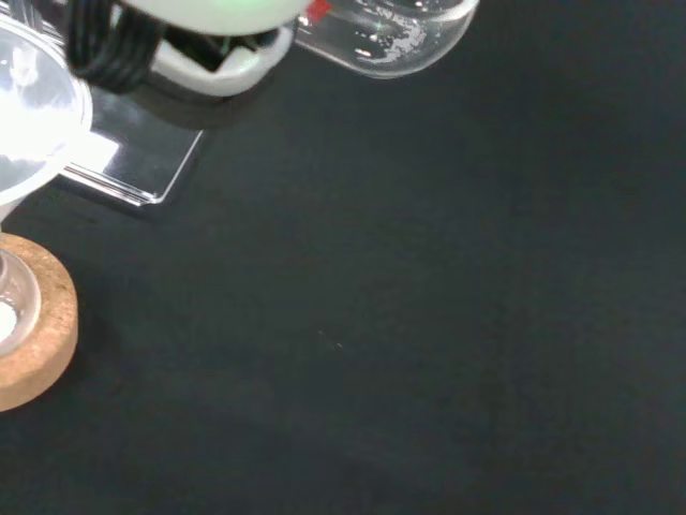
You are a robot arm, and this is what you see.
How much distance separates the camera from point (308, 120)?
0.457 meters
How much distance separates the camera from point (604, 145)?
0.554 meters
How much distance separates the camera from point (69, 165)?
0.377 meters
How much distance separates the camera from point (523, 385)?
0.398 meters
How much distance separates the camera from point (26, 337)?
0.289 meters
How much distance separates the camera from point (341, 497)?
0.329 meters
